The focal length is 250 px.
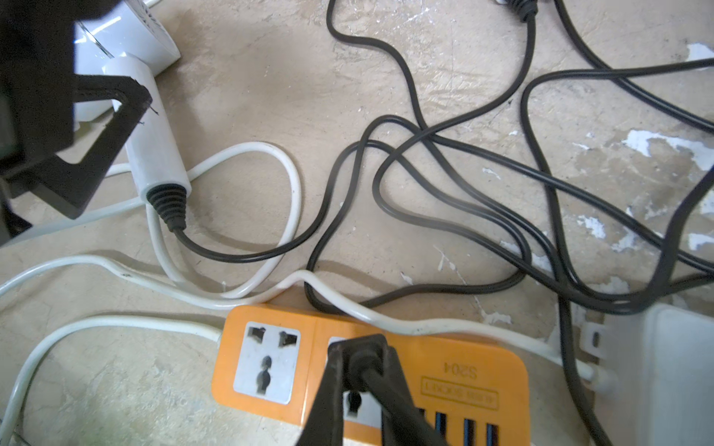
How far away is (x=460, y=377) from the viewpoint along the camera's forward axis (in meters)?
0.12

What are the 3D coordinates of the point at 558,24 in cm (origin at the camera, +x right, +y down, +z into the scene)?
(15.6, -14.2, 19.1)

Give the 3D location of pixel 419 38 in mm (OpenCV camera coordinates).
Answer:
(55, -146, 213)

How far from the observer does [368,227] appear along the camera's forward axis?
17.7 centimetres

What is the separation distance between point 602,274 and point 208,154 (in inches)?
11.61

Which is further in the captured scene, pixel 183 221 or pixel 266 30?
pixel 266 30

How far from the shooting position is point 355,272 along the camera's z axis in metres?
0.17

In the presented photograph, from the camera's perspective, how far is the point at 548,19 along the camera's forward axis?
0.19 m

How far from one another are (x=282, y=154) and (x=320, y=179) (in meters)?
0.03

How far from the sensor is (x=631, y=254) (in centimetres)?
14.4

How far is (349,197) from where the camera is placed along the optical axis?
0.589ft

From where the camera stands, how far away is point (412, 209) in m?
0.17

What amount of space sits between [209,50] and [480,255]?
1.015 ft

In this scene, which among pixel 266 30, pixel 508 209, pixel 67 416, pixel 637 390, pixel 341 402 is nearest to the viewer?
pixel 341 402

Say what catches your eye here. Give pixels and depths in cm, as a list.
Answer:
- black plug [363,361]: 8.6 cm
- orange power strip [444,359]: 12.1 cm

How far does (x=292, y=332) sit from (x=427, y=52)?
0.22 metres

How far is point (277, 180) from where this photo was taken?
0.20 m

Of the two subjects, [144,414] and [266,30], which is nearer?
[144,414]
